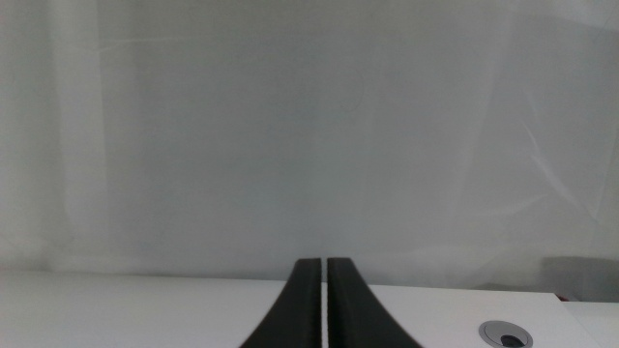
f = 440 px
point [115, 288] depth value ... 22.1 in.
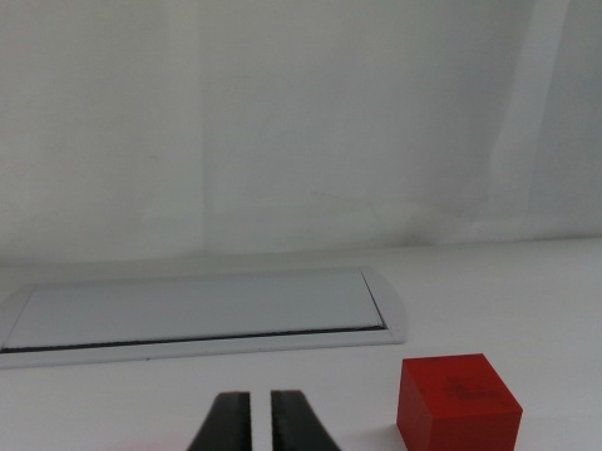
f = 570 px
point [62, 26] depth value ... 17.6 in.
